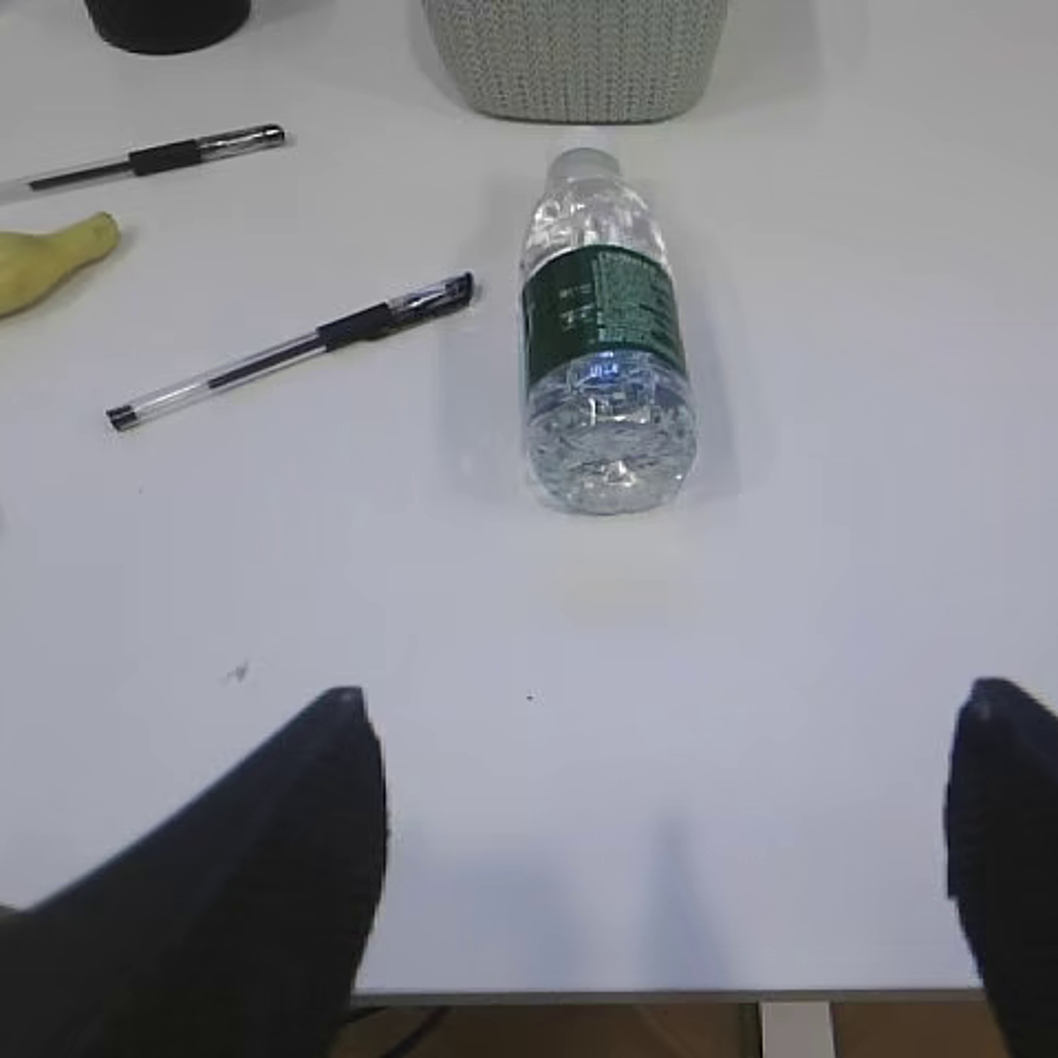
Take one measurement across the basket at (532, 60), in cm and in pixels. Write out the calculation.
True size ≈ 12.7 cm
Opposite edges: (444, 61), (713, 61)
Apparent size = 713 − 444 = 269 px
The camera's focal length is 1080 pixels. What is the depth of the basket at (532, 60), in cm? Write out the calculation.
Distance = focal length × true size ÷ apparent size = 1080 × 12.7 ÷ 269 = 51.0 cm
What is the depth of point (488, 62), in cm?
50.1
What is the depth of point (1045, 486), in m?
0.408
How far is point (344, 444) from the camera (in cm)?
40.9
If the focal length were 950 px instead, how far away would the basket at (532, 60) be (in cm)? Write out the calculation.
Distance = focal length × true size ÷ apparent size = 950 × 12.7 ÷ 269 = 44.9 cm
